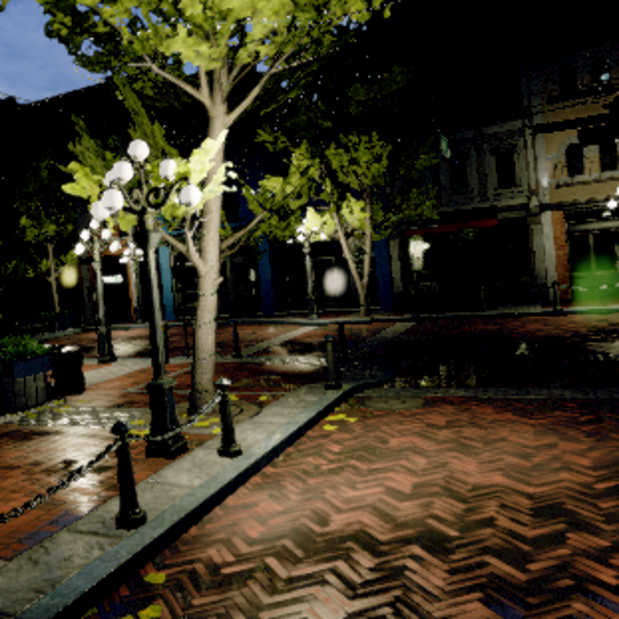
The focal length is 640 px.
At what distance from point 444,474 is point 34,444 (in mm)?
5156

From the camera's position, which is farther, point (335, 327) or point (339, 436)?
point (335, 327)

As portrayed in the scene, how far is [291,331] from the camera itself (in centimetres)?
2159

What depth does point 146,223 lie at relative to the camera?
23.4 feet

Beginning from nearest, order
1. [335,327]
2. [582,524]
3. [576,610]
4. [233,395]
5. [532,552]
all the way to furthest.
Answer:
[576,610]
[532,552]
[582,524]
[233,395]
[335,327]

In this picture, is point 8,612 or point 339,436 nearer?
point 8,612

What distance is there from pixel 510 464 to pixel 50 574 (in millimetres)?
4666

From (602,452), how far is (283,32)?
588 cm

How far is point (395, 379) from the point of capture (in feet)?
39.4

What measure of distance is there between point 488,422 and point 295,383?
3774mm

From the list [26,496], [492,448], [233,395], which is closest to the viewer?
[26,496]

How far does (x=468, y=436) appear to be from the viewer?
8.16 metres

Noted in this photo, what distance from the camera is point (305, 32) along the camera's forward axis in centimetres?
844

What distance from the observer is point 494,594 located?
451 centimetres

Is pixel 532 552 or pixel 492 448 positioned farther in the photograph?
pixel 492 448

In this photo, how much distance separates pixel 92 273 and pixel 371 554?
28.8m

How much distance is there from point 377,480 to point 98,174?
17.3 ft

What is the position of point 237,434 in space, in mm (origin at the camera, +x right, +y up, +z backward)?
(-959, -1579, -8123)

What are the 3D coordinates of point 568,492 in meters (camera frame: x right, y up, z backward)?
(2.18, -1.59, -6.27)

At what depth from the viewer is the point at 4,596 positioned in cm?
414

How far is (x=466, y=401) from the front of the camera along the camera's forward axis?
32.9 ft

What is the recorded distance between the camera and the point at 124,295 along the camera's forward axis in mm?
31019

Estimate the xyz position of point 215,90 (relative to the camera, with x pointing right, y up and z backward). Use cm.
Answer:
(-135, 309, -875)
